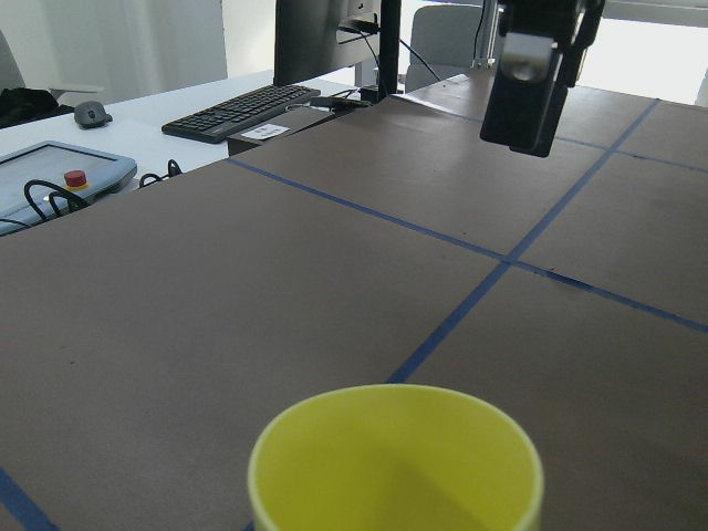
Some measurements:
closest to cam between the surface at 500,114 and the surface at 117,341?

The surface at 500,114.

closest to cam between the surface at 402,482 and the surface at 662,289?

The surface at 402,482.

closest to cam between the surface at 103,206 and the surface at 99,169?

The surface at 103,206.

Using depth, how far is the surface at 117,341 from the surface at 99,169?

Roughly 520mm.

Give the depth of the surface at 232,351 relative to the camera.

Roughly 369mm.

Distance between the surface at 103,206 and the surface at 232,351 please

Roughly 287mm.

